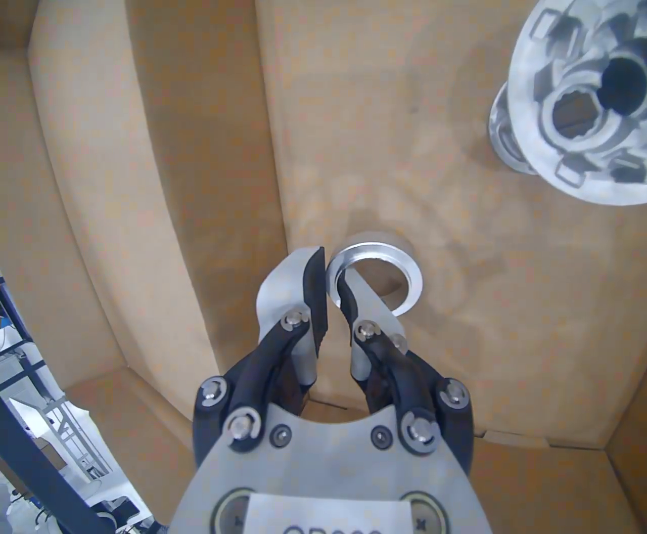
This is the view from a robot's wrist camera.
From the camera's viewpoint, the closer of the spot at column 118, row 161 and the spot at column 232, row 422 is the spot at column 232, row 422.
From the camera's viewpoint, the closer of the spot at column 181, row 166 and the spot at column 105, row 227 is the spot at column 181, row 166.
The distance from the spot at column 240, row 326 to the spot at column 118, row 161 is 10.4 cm.
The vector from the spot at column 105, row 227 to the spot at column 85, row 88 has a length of 7.8 cm.
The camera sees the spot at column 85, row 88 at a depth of 11.0 cm.
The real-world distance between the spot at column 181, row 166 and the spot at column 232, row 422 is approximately 10.1 cm.
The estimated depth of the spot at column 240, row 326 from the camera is 14.0 cm.
